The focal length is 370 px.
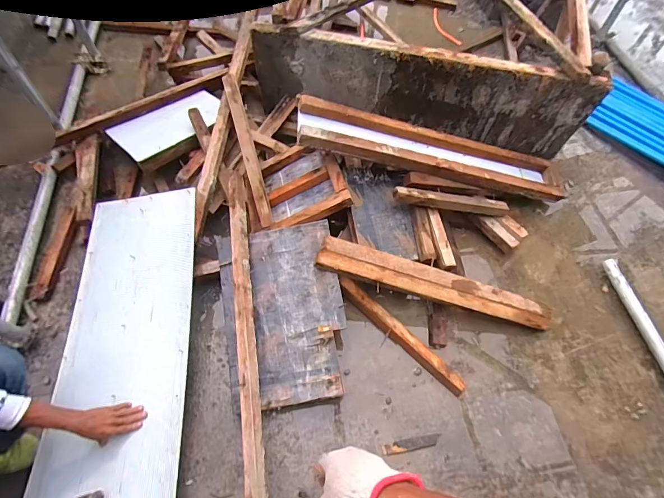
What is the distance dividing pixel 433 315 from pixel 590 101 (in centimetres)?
104.5

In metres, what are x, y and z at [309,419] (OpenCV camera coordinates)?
(-0.072, 0.554, 1.198)

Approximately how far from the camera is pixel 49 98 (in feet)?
7.231

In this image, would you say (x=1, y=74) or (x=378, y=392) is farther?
(x=1, y=74)

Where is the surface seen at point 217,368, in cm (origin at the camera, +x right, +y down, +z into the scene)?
(-39.3, 41.2, 126.9)

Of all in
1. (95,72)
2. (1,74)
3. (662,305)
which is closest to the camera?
(662,305)

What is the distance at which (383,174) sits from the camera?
1481 millimetres

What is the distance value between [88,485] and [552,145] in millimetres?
2115

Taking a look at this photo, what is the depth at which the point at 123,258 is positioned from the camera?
1.297 meters

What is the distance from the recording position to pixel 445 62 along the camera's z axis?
4.648 feet

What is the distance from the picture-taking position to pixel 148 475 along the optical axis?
101.6 cm

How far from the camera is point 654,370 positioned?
52.40 inches

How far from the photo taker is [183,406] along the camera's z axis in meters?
1.099

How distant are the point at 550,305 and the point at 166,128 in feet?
5.578

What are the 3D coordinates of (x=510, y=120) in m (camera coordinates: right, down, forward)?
(0.778, -0.560, 1.611)

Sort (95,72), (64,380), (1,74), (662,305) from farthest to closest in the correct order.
(95,72) > (1,74) > (662,305) > (64,380)

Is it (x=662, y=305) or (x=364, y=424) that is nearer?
(x=364, y=424)

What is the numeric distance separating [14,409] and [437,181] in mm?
1461

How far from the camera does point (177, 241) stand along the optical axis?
129.8cm

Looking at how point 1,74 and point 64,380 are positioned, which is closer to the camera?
point 64,380

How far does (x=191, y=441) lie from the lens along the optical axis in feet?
3.830

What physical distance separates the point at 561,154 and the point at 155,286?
1.998 m

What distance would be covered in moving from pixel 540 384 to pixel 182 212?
1.416 meters
